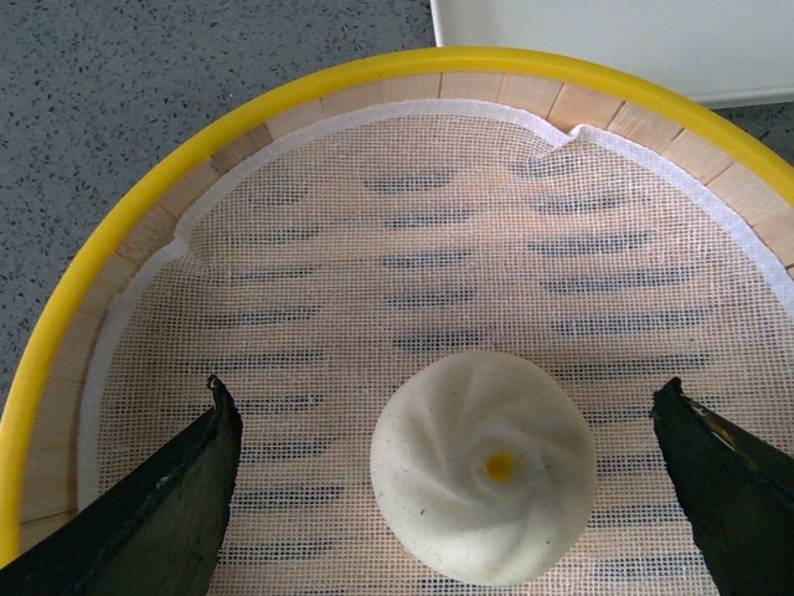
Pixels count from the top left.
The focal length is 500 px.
[request] If you want to line up with the creamy-white bun @ (484,458), is it a left or a right move? Use a full sentence.
[reply] Measured against the claw, the creamy-white bun @ (484,458) lies right.
[request] Seen from my wrist camera, is the creamy-white bun @ (484,458) above or below my line, and how far? Use a full sentence.
[reply] Relative to where the jaws point in the wrist view, the creamy-white bun @ (484,458) is 0.5 inches down.
